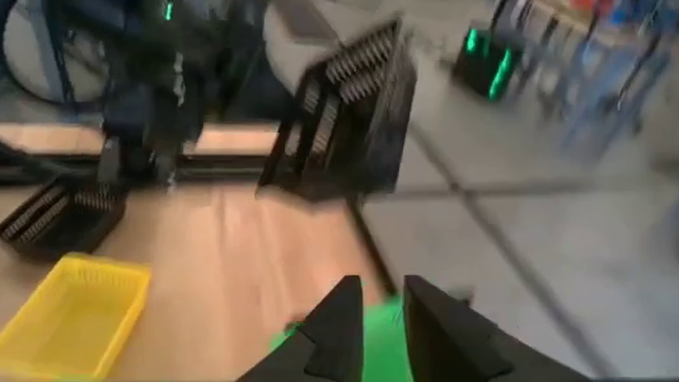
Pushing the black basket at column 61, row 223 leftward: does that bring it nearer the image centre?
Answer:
no
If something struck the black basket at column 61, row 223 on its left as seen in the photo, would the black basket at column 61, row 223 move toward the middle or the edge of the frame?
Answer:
the middle
